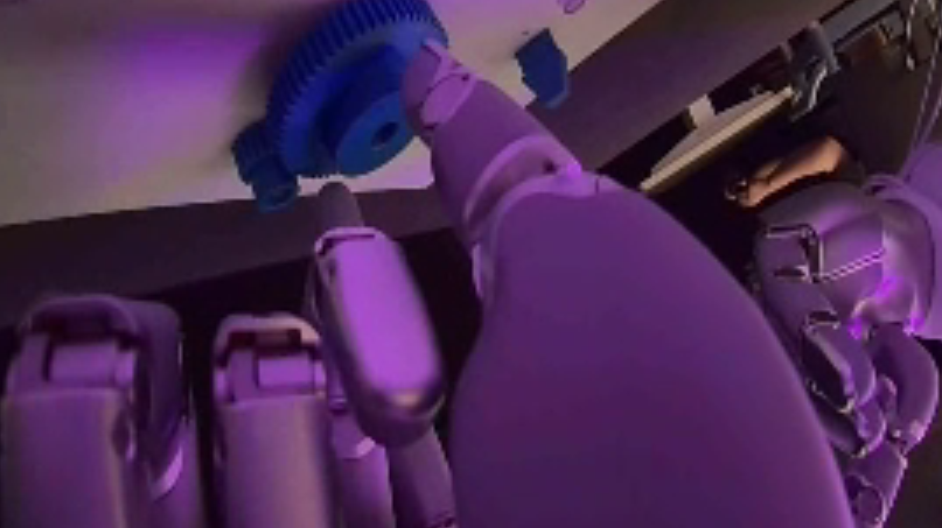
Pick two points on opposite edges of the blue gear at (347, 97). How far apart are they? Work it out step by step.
True size ≈ 5.7 cm
Endpoints: (285, 160), (433, 12)
Size in the image = √((433 − 285)² + (160 − 12)²) = 209 px
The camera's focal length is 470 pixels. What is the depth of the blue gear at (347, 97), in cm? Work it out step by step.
Depth = focal length × true size / size in the image = 470 × 5.7 / 209 = 12.8 cm
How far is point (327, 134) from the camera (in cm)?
13.3
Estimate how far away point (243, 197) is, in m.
0.183
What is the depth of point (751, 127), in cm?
135.5
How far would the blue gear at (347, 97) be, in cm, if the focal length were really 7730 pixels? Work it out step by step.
Depth = focal length × true size / size in the image = 7730 × 5.7 / 209 = 210.8 cm
